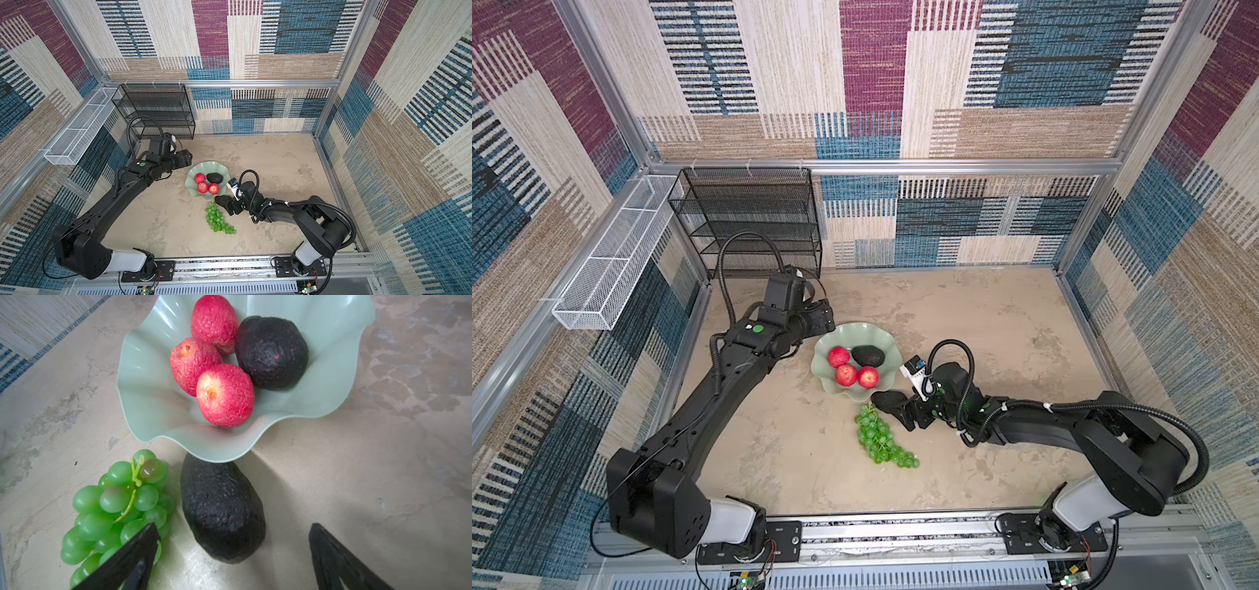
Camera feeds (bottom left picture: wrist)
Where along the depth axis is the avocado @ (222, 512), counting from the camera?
About 4.1 inches
